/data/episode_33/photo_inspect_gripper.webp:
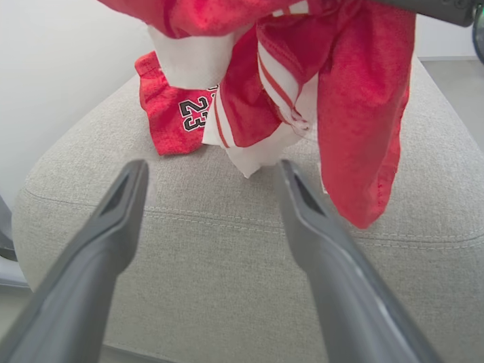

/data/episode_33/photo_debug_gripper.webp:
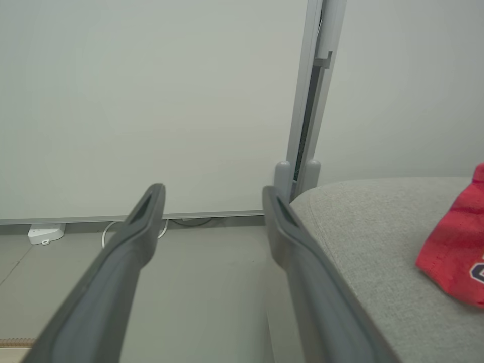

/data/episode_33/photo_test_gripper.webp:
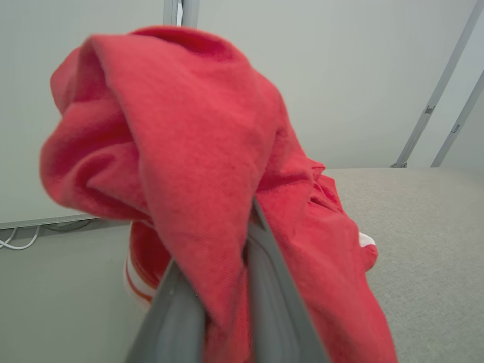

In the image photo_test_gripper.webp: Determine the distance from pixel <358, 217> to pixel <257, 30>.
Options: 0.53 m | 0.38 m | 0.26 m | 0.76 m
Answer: 0.53 m
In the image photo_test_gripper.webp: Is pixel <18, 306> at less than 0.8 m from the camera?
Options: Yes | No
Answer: Yes
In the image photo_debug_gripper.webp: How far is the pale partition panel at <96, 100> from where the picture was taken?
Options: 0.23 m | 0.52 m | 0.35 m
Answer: 0.52 m
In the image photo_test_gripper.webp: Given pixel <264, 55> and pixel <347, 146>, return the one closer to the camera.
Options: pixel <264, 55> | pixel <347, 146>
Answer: pixel <264, 55>
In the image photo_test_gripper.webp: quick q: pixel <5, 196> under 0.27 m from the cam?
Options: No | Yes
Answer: No
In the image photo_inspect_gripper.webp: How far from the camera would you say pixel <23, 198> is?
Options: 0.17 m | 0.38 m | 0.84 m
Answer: 0.38 m
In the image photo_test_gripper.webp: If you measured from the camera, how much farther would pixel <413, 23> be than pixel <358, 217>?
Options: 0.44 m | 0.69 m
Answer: 0.44 m
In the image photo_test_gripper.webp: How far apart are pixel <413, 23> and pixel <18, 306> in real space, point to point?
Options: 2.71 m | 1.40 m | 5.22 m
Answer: 1.40 m
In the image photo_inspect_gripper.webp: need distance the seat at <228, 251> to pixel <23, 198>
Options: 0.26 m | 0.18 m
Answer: 0.26 m
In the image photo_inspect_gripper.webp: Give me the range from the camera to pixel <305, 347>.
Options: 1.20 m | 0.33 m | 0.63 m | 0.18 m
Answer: 0.33 m
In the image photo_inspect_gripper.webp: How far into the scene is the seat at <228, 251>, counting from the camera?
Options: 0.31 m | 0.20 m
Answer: 0.31 m
